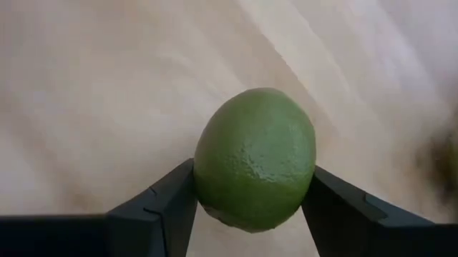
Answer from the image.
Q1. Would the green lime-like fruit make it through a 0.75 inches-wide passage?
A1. Nope.

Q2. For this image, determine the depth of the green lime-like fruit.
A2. It's roughly 3 inches from the lens.

